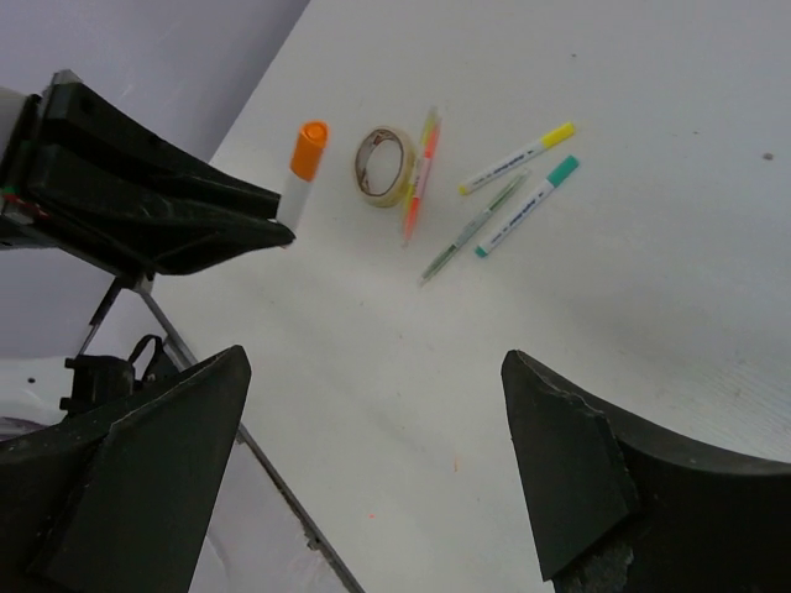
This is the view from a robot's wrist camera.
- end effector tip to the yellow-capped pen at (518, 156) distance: 377 mm
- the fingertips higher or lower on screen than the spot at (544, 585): higher
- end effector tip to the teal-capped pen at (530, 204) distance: 344 mm
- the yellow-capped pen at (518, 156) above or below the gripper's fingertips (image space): above
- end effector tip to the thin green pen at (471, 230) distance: 347 mm
